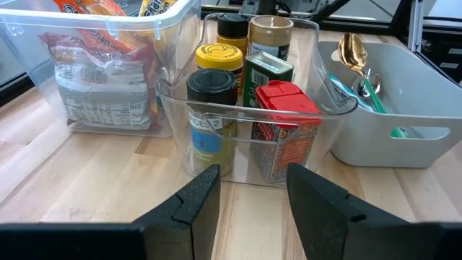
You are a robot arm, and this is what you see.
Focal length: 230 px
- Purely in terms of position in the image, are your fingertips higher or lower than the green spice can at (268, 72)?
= lower
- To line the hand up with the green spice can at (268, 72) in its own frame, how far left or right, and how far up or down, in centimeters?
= 2.9 right; 3.0 up
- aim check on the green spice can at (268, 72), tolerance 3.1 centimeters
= no
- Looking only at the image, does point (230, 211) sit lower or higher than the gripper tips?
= lower
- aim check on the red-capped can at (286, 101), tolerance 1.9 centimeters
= no
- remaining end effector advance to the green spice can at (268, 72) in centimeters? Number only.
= 17.2
